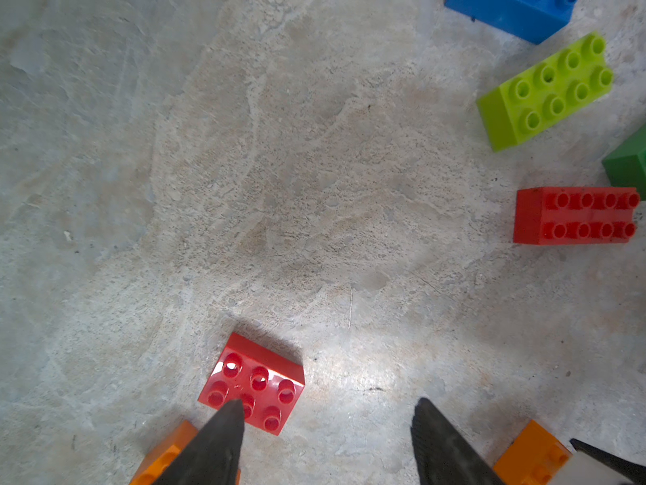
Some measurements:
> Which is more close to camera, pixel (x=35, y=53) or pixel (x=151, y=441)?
Pixel (x=35, y=53).
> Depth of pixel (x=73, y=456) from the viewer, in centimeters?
14.7 cm.
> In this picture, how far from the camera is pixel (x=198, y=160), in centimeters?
14.4 cm.
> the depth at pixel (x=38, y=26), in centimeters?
13.1 cm.
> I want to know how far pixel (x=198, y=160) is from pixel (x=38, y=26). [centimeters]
8.6 cm.
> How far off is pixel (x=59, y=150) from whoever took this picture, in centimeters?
13.6 cm.
